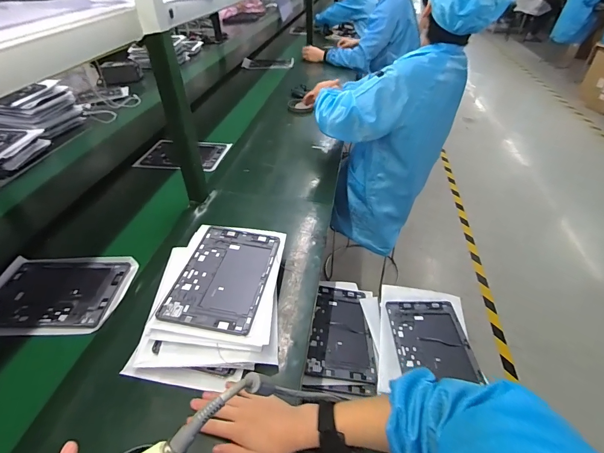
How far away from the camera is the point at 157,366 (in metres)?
0.553

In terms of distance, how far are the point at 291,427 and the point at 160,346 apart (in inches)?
9.97

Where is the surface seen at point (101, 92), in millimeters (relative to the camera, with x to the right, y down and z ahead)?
(-920, -614, 1554)

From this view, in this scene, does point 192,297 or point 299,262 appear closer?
point 192,297

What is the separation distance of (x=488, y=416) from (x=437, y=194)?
1.903 metres

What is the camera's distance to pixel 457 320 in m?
0.813

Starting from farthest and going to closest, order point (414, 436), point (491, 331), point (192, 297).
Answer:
point (491, 331) → point (192, 297) → point (414, 436)

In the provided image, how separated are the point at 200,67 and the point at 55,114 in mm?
1210

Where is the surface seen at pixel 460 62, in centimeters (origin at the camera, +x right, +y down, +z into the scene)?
(46.8, -48.6, 100.2)

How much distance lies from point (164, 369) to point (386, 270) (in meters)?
1.238

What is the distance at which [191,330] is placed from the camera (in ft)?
1.882

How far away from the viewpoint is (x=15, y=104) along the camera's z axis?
1152mm

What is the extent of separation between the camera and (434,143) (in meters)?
1.109

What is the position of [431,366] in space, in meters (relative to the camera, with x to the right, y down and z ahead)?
(0.275, 0.298, 0.721)

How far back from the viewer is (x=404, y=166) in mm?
1112

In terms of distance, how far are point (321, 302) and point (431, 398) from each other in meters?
0.463

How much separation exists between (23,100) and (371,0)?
2039mm

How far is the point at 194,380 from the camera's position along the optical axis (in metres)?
0.564

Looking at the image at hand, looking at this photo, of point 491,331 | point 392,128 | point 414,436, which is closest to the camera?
point 414,436

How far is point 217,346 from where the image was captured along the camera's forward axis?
56.5 centimetres

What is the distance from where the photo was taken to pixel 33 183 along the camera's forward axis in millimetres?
1006

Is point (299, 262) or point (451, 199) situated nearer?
point (299, 262)

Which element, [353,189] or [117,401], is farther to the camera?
[353,189]
